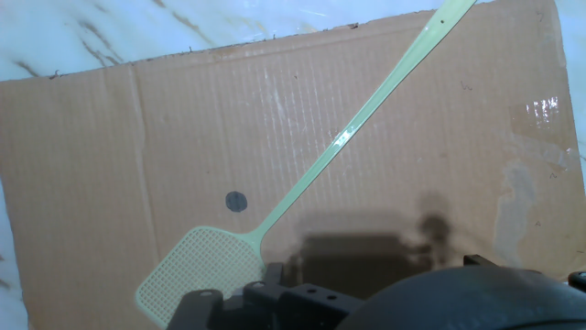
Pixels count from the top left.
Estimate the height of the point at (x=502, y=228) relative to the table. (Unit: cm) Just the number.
0.0

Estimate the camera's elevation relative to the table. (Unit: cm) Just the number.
42.3

